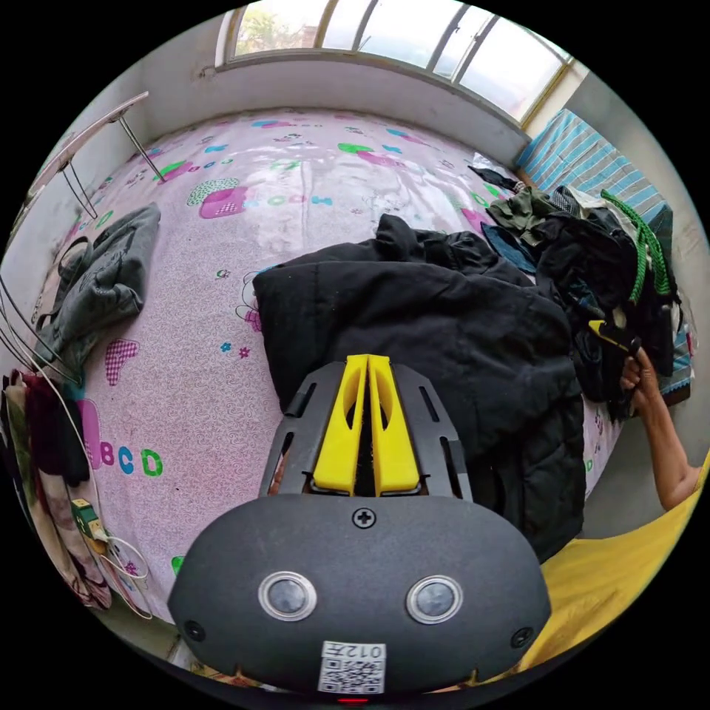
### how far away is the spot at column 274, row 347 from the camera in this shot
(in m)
0.248 meters, roughly.

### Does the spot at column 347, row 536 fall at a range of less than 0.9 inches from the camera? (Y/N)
N

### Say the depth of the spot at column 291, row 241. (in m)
I'd estimate 0.356 meters.

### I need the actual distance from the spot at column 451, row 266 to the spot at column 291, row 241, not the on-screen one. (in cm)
That's roughly 32.6 centimeters.

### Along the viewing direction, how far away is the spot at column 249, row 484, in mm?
Somewhere near 227 millimeters.

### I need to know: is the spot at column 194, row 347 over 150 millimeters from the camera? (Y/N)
Y

